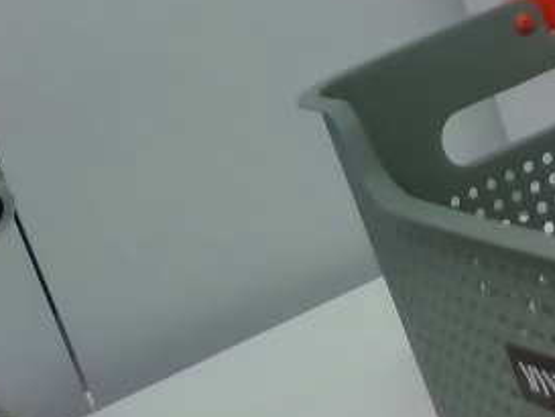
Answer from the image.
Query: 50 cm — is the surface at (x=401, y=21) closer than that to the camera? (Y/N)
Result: N
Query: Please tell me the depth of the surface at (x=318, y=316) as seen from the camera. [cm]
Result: approximately 84.3 cm
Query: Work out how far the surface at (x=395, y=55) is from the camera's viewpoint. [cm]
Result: approximately 55.5 cm
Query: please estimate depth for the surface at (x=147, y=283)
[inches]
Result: approximately 34.4 in
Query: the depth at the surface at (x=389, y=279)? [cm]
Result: approximately 50.8 cm
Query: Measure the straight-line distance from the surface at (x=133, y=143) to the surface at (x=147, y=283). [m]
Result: approximately 0.102 m
